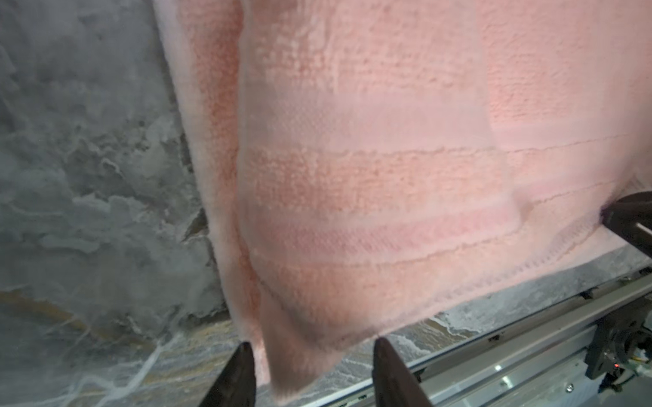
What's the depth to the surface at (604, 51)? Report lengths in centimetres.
13.8 centimetres
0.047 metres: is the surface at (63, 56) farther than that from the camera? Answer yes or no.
Yes
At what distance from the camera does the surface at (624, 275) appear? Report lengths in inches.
11.3 inches
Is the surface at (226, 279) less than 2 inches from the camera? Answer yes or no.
No
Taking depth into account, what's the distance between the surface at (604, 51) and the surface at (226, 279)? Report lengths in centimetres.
19.3 centimetres
